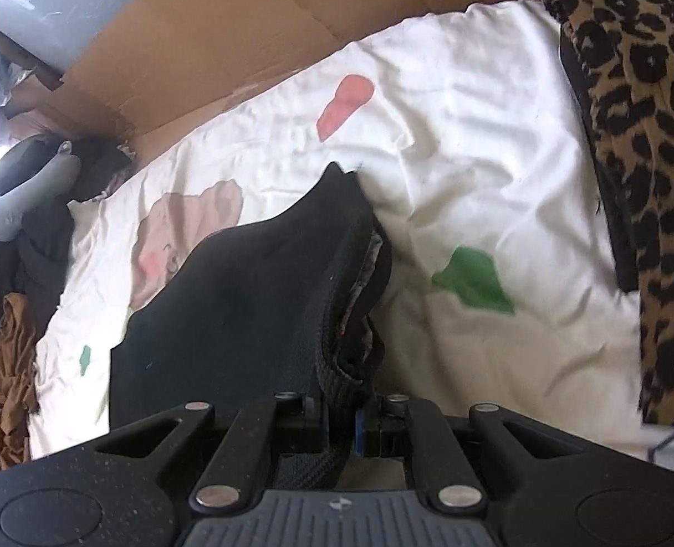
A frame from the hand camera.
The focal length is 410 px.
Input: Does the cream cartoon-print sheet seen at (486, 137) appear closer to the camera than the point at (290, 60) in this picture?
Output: yes
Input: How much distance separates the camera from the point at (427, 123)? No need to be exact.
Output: Roughly 0.29 m from the viewpoint.
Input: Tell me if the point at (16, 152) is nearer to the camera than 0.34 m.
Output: no
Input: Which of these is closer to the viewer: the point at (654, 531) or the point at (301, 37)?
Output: The point at (654, 531), by the look of it.
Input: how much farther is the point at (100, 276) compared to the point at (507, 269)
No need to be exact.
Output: 0.31 m.
